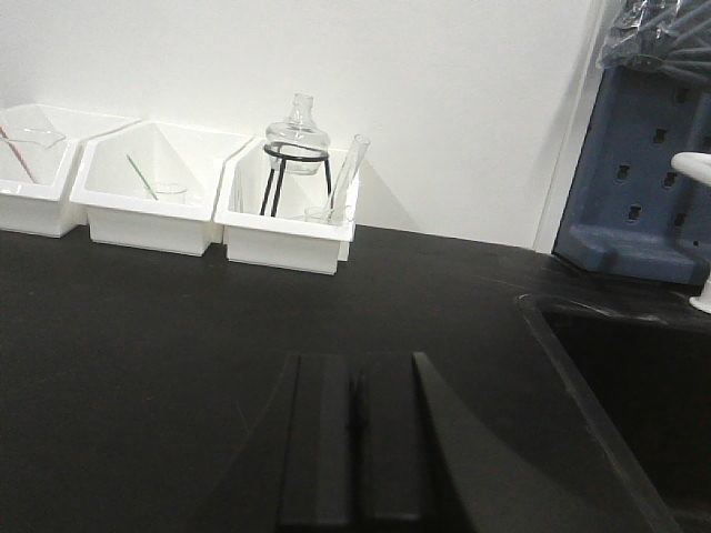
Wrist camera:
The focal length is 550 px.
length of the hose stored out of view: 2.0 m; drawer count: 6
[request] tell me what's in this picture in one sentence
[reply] a black countertop with three white bins of clear containers along a white wall, plus a blue panel with small holes and a dark recessed basin on the right.
[request] Depth to the black tripod at pixel <282, 157>, please. [metres] Leave out the unit.
[reply] 0.657
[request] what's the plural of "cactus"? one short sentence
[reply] the plural of cactus is cacti, though cactuses is fine too.
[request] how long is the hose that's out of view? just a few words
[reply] 2.0 m
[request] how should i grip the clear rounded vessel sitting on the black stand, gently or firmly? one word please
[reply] gently
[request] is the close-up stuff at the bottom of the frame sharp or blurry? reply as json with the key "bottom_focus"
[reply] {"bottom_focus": "blurry"}
